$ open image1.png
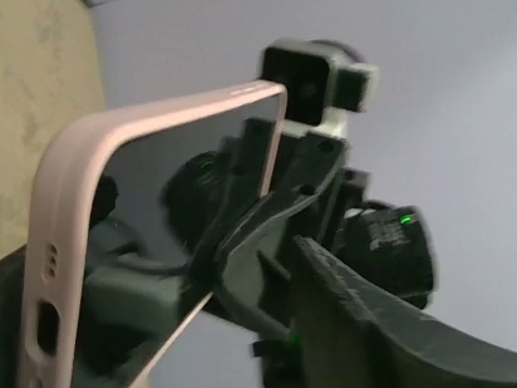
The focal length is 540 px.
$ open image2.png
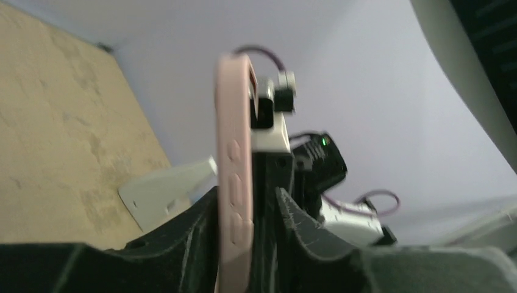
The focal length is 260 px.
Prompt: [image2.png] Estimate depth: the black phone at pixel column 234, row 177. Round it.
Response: ~10 cm

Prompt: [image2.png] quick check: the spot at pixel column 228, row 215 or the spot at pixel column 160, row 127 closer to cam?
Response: the spot at pixel column 228, row 215

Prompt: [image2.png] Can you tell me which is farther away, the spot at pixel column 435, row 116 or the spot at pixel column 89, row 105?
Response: the spot at pixel column 435, row 116

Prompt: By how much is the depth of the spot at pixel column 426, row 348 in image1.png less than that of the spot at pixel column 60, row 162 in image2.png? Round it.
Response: 37 cm

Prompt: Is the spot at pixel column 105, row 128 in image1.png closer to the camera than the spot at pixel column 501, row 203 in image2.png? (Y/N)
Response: Y

